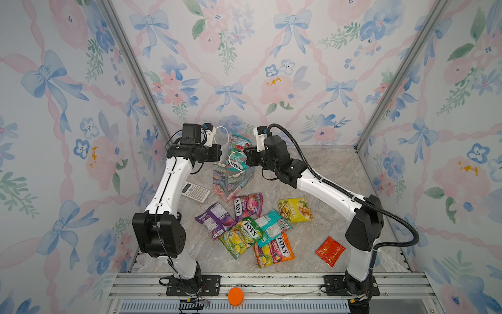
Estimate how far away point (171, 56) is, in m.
0.860
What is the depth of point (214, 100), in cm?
102.3
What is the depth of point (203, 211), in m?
0.953
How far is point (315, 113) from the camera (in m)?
1.095
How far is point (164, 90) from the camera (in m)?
0.980
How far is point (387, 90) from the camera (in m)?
0.962
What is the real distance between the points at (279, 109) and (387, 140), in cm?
59.0
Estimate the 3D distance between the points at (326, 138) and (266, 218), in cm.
66.5
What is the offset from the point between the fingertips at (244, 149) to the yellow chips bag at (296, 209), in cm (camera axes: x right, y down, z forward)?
24.5, 27.7, 14.5
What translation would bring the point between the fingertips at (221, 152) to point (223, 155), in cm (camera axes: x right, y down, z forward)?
0.7, 1.1, 3.7
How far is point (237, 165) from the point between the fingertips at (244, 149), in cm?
7.5
